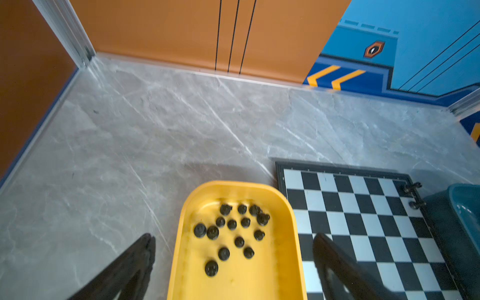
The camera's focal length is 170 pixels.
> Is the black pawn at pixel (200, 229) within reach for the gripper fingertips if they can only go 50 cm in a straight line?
Yes.
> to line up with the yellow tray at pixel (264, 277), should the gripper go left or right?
Right.
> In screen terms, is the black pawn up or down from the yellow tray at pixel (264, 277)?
Up.
